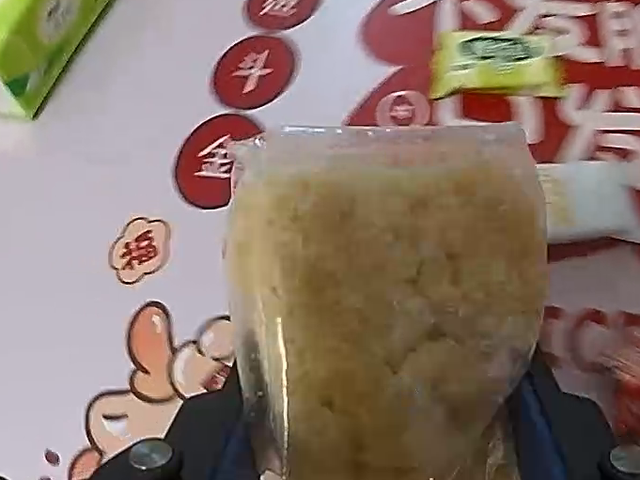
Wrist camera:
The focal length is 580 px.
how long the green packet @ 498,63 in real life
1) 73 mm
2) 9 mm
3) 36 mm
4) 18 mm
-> 1
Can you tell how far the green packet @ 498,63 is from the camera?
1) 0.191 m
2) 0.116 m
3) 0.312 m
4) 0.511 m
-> 3
